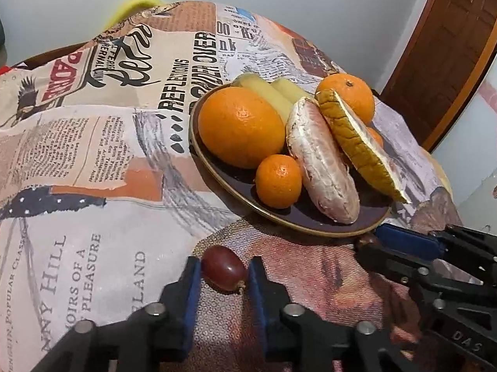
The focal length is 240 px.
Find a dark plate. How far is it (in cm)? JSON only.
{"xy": [302, 217], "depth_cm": 15.2}
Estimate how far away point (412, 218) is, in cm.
18.2
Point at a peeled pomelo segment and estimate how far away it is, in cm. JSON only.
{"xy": [369, 159], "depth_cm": 14.6}
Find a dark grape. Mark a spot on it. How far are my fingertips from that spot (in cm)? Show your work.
Where the fingertips would meet: pixel (225, 266), depth ≈ 13.1 cm
Dark grape: pixel (224, 271), depth ≈ 11.4 cm
Ahead = object depth − fingertip depth = 11.4 − 13.1 = -1.7 cm
Right of the fingertips ≈ -0.1 cm
Down from the fingertips ≈ -0.2 cm
Distance = √(ahead² + right² + down²) = √((-1.7)² + (-0.1)² + (-0.2)²) = 1.7 cm
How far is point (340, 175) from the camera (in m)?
0.145
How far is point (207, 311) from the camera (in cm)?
11.0
